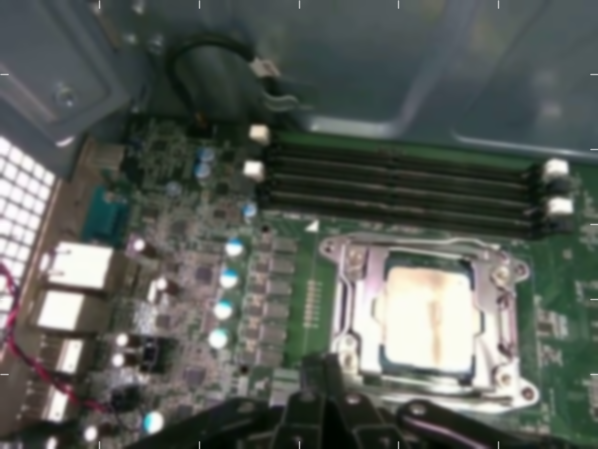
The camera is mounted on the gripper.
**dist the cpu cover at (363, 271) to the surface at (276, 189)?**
Somewhere around 5.9cm.

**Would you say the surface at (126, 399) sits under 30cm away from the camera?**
Yes.

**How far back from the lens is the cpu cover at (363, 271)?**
Estimated at 17.5cm.

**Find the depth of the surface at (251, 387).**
About 16.2cm from the camera.

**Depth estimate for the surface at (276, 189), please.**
Depth: 18.7cm.

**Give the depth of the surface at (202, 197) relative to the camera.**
Depth: 18.9cm.

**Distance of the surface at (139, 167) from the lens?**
I'd say 19.1cm.

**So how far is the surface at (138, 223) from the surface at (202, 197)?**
It's about 3.4cm.

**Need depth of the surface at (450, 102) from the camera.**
I'd say 16.8cm.

